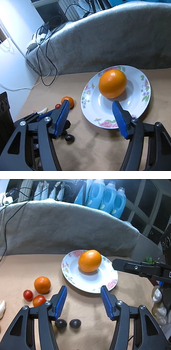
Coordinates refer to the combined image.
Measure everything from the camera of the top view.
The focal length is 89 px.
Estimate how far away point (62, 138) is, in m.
0.202
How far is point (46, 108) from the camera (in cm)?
30.9
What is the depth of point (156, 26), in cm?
13.1
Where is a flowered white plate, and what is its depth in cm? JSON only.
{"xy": [145, 92], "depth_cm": 16.5}
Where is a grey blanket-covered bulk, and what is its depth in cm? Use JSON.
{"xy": [118, 39], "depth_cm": 20.3}
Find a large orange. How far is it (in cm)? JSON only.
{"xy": [112, 83], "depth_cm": 18.1}
